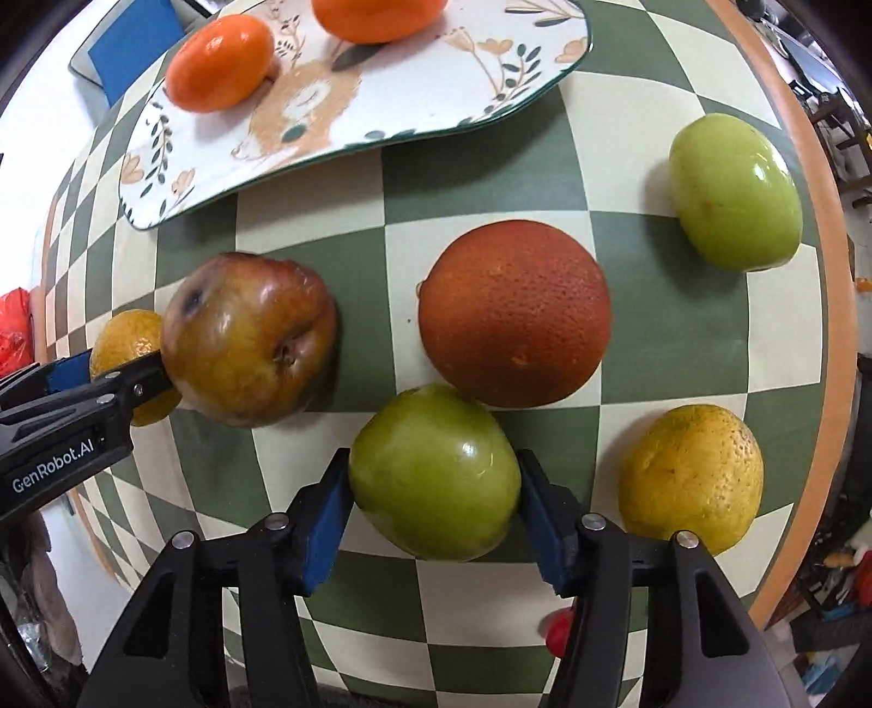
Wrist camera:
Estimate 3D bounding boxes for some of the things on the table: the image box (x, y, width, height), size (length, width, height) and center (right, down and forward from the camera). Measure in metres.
1. brown bruised apple: [162, 252, 174, 175], [0.052, 0.039, 0.063], [-0.057, -0.007, 0.105] m

